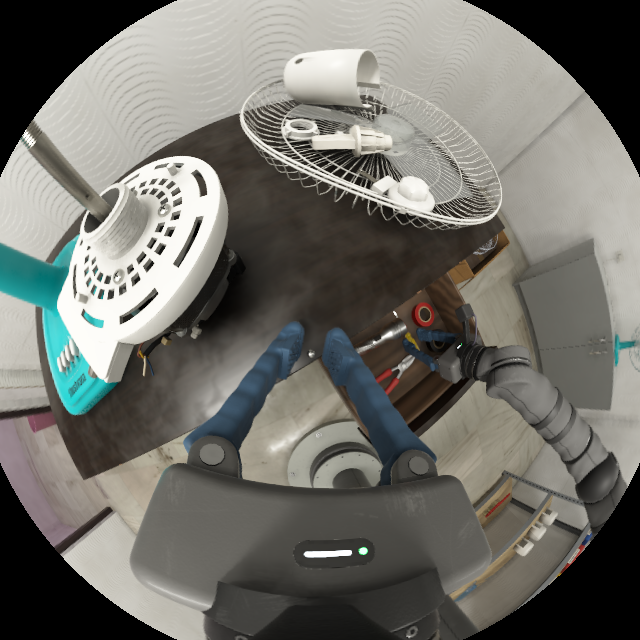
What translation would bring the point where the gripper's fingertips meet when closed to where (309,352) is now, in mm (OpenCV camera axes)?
(-4, 10, 7)

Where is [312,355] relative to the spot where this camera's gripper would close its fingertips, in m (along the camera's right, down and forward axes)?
(-0.001, 0.012, 0.007)

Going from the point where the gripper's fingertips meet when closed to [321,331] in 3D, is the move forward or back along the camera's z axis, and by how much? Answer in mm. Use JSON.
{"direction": "forward", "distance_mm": 23}

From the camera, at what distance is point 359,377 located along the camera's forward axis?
4.83 inches

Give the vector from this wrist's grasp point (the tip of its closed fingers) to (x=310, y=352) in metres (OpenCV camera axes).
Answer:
(-0.003, 0.010, 0.007)

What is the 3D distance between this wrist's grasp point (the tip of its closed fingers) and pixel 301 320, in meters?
0.031

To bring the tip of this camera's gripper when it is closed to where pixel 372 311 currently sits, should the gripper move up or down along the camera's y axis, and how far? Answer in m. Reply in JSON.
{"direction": "up", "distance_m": 0.027}

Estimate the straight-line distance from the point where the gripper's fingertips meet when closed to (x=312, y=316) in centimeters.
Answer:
3.2

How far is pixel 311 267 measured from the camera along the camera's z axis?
0.207 metres

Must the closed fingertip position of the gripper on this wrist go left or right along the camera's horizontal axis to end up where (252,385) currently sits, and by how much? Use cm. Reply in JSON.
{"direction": "left", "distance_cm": 2.8}

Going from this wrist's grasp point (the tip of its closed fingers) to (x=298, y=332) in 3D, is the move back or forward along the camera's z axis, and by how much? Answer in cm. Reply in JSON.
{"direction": "back", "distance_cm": 1.9}

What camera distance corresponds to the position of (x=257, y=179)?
0.218m

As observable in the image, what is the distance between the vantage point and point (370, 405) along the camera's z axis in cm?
10.5

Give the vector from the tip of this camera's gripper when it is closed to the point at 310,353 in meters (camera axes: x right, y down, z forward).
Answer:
(-0.003, 0.011, 0.009)

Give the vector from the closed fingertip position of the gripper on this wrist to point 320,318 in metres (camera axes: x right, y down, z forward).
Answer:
(0.006, -0.020, 0.024)

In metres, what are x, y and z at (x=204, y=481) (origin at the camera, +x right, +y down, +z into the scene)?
(-0.031, 0.043, 0.038)

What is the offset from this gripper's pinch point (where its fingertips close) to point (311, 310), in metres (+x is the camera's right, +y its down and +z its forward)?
(-0.003, -0.028, 0.025)
